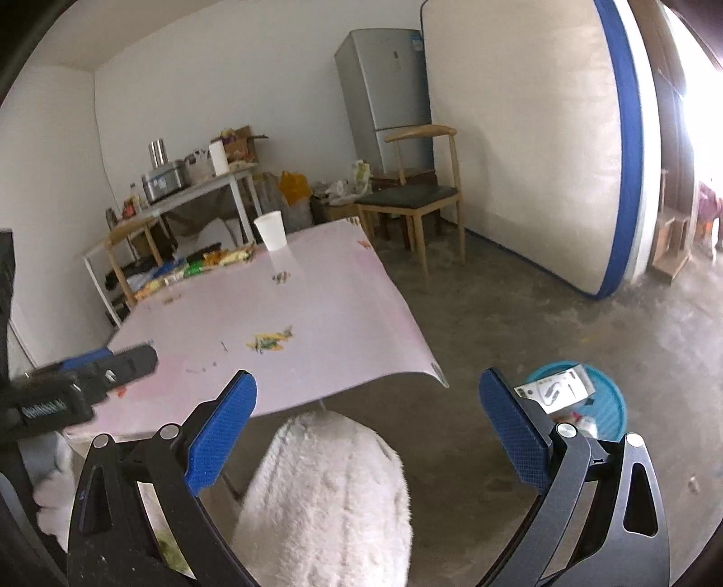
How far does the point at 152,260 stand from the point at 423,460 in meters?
1.745

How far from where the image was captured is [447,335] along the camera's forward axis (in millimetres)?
959

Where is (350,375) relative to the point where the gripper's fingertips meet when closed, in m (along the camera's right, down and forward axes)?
(-0.019, 0.038, 0.131)

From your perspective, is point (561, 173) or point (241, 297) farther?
point (561, 173)

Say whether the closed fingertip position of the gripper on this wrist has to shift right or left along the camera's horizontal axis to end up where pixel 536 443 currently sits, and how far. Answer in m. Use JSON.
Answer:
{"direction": "right", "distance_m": 0.048}

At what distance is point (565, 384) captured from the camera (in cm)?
43.0

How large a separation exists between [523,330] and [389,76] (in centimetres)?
190.2

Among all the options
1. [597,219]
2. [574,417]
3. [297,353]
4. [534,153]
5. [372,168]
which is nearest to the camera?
[297,353]

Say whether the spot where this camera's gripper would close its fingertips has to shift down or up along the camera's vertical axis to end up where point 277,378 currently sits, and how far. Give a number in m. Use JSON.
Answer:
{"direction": "down", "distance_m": 0.049}

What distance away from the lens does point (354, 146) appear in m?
2.290

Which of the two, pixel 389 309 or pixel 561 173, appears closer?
pixel 389 309

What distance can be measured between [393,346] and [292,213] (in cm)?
185.4

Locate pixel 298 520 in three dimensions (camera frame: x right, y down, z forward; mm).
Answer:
(-63, 197, 180)

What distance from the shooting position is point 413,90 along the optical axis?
164.4cm

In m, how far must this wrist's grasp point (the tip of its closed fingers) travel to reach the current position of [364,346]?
0.164

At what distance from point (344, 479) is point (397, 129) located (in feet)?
6.976

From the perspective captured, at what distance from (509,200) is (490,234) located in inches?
10.93

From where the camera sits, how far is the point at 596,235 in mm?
816

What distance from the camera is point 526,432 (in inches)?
2.71

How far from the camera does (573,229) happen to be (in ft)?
3.027

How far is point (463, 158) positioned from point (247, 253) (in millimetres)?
1432

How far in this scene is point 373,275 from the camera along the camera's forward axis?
0.437 m

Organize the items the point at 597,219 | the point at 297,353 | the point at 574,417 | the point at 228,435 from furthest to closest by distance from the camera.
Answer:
the point at 597,219
the point at 574,417
the point at 297,353
the point at 228,435

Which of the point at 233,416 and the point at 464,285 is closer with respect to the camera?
the point at 233,416

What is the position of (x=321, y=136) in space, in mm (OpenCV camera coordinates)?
(-430, -1447, 2174)

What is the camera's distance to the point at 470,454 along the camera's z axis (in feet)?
1.883

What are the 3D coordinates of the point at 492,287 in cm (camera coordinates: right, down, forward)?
(54.5, -4.5, 114.9)
